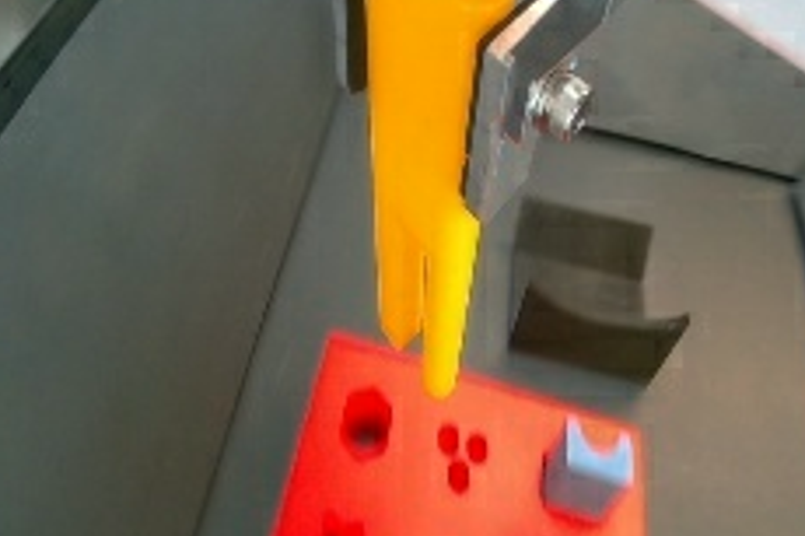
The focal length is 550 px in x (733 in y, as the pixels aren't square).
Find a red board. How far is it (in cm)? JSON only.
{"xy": [393, 495], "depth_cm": 35.4}
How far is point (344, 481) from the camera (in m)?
0.36
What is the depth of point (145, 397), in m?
0.37
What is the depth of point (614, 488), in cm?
32.1
